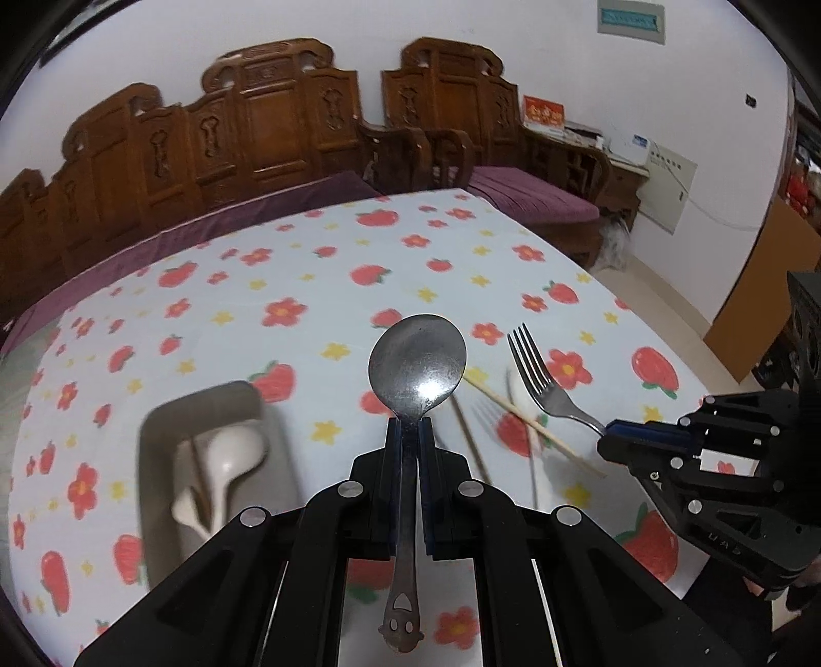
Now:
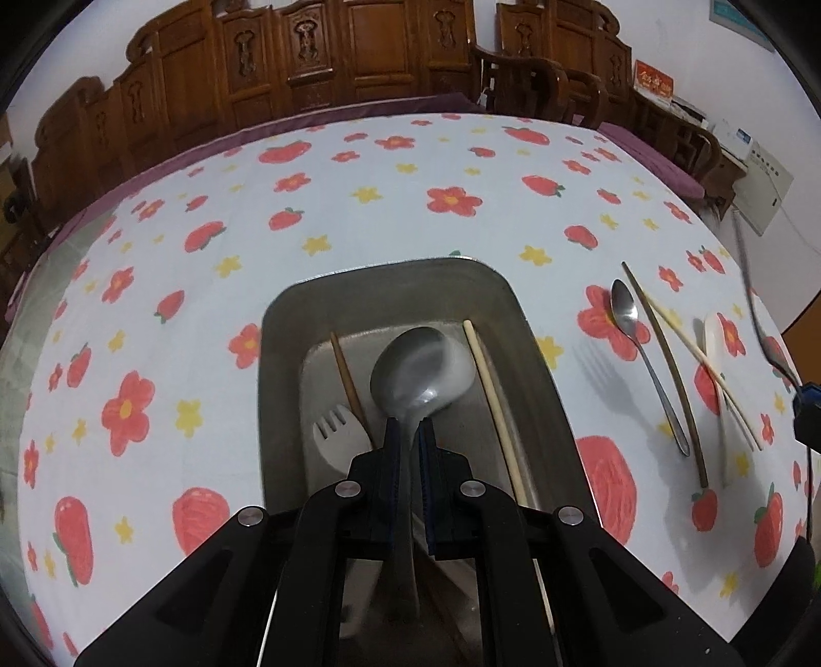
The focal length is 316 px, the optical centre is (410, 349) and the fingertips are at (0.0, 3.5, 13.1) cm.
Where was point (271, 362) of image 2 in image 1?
[147, 456]
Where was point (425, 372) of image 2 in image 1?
[223, 460]
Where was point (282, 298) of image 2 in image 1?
[152, 415]
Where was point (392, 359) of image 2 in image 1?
[207, 452]
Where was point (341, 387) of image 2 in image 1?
[192, 471]
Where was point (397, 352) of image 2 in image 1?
[210, 446]
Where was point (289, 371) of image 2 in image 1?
[165, 462]
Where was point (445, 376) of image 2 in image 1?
[235, 461]
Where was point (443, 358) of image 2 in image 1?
[236, 449]
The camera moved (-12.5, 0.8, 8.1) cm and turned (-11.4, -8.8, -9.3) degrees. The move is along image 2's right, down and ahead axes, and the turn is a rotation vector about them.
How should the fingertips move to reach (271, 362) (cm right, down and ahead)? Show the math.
Same point in image 1: (147, 456)
Lens distortion: too large to triangulate
Depth by eye ≈ 13.7 cm
Right of the camera ≈ -6.4 cm
Down from the camera ≈ 0.6 cm
Offset = (right, down, depth) - fingertips = (-6.4, 0.6, 13.7) - (0.0, 3.5, 13.1) = (-6.4, -2.9, 0.6) cm
Between the fingers? no
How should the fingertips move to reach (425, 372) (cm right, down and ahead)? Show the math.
Same point in image 1: (223, 460)
Lens distortion: too large to triangulate
Depth by eye ≈ 14.8 cm
Right of the camera = (x - centre x) · depth / focal length = (425 - 410) · 14.8 / 316 = 0.7 cm
Down from the camera = (y - centre y) · depth / focal length = (372 - 349) · 14.8 / 316 = 1.1 cm
Offset = (right, down, depth) - fingertips = (0.7, 1.1, 14.8) - (0.0, 3.5, 13.1) = (0.7, -2.4, 1.7) cm
Between the fingers? no
